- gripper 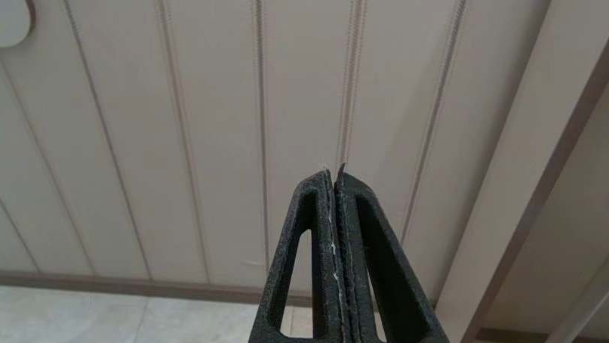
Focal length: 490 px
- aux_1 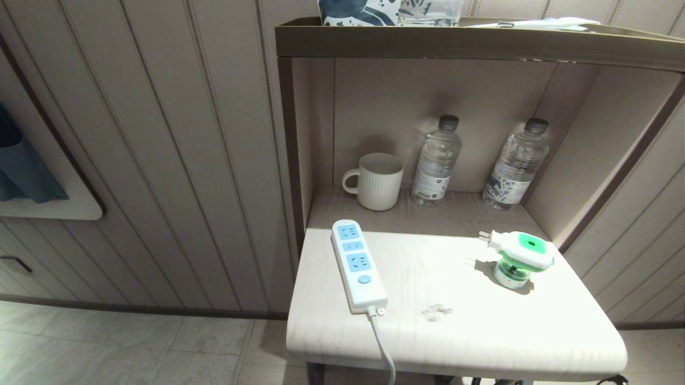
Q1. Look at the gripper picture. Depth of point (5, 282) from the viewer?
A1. approximately 38.3 inches

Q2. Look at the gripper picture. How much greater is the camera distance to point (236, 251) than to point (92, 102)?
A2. approximately 7.7 inches

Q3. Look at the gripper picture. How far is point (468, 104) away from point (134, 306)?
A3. approximately 28.3 inches

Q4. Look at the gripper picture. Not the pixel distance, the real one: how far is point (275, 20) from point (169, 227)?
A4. approximately 16.7 inches

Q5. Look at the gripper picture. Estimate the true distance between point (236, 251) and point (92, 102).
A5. approximately 14.2 inches

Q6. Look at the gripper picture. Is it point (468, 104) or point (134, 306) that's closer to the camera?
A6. point (468, 104)

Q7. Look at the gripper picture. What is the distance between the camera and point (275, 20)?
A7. approximately 24.2 inches

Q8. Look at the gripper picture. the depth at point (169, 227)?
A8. approximately 33.8 inches

